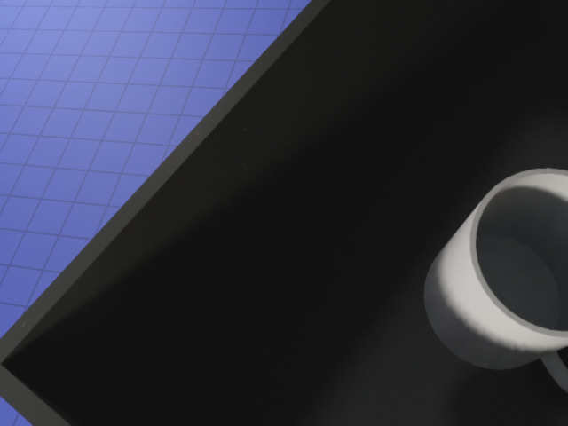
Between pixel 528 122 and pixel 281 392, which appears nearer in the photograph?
pixel 281 392

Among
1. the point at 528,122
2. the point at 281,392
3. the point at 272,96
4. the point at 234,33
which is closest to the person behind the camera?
the point at 272,96

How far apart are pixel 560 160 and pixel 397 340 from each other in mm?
206

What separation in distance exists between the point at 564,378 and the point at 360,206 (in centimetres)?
25.4

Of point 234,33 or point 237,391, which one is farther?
point 234,33

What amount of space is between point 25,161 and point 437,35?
0.425 metres

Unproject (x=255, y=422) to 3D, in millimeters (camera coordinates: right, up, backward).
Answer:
(-21, -156, -595)

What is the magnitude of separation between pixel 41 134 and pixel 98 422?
400 millimetres

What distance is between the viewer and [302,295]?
0.644 m

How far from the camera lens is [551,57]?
717 millimetres

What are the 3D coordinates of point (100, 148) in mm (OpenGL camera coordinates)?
(-181, 63, -789)

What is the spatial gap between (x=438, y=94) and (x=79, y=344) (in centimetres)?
38.9

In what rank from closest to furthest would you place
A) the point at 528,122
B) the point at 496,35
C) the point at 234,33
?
the point at 528,122 → the point at 496,35 → the point at 234,33

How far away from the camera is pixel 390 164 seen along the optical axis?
681mm

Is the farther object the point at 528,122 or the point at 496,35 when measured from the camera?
the point at 496,35

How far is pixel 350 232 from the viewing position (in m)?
0.666

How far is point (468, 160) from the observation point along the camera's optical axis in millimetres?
678

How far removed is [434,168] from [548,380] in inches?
8.05

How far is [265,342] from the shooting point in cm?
63.0

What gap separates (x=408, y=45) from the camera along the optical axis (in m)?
0.614

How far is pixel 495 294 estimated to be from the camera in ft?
1.646

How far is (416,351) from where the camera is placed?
0.597 m

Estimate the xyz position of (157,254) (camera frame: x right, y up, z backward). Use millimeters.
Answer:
(-76, -25, -480)
